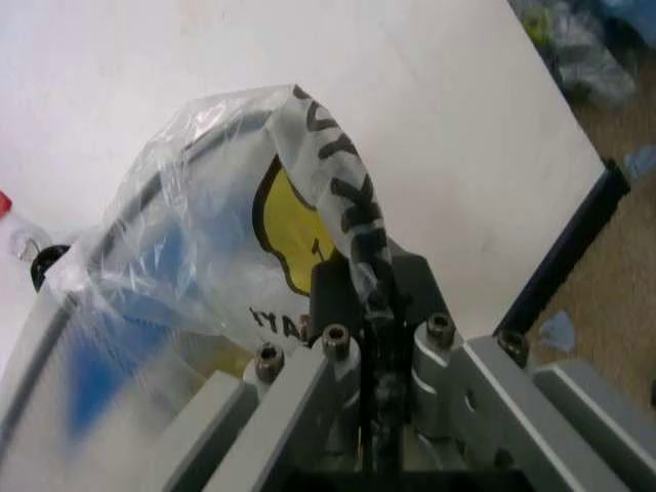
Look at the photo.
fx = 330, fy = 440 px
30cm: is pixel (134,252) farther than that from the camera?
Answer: no
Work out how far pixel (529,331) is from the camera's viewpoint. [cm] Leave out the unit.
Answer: 54.2
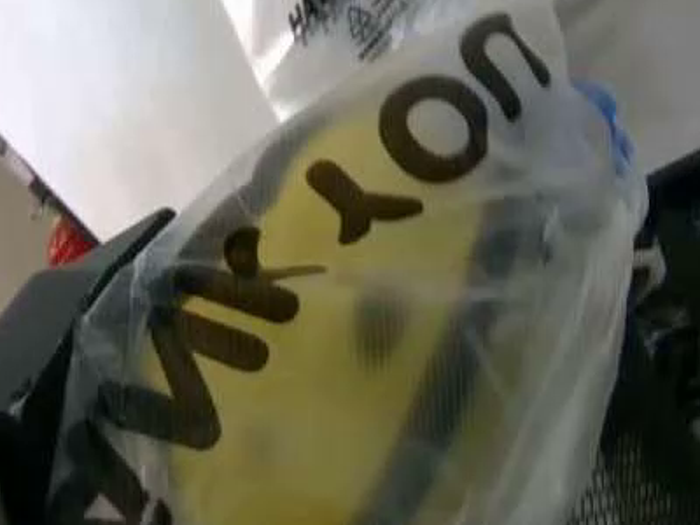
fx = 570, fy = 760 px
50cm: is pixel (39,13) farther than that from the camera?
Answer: yes
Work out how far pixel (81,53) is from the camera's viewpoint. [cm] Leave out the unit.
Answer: 67.5
